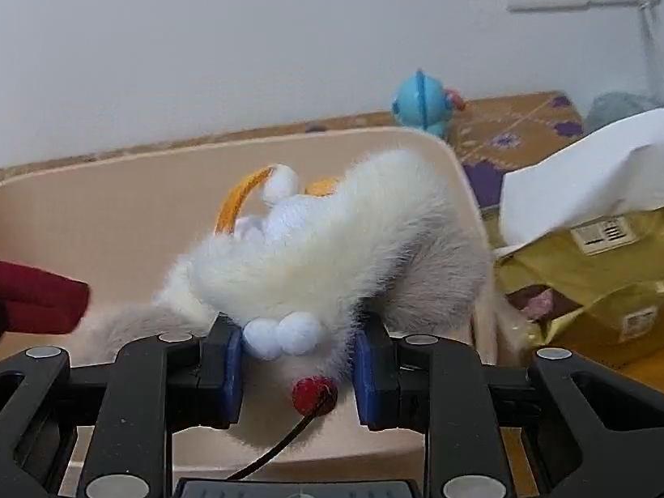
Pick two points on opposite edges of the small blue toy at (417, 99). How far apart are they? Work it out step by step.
Real size ≈ 5.2 cm
Edges: (396, 92), (454, 114)
Size in the image = √((454 - 396)² + (114 - 92)²) = 62 px
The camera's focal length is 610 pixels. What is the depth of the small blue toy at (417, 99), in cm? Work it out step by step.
Distance = focal length × real size / size in the image = 610 × 5.2 / 62 = 51.2 cm
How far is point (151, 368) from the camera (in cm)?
8.5
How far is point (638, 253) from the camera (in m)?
0.27
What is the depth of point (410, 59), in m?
0.57
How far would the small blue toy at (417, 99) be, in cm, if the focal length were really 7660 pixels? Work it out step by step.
Distance = focal length × real size / size in the image = 7660 × 5.2 / 62 = 642.5 cm
